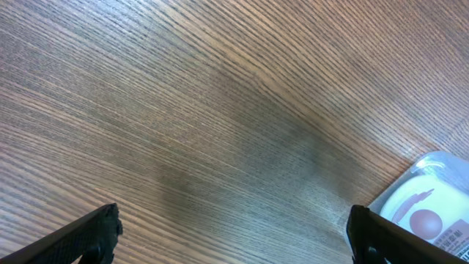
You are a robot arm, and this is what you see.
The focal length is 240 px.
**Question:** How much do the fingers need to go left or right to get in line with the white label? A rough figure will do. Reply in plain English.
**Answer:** Just about 6 in right.

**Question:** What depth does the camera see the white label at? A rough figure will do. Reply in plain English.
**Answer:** The white label sits about 7 in away.

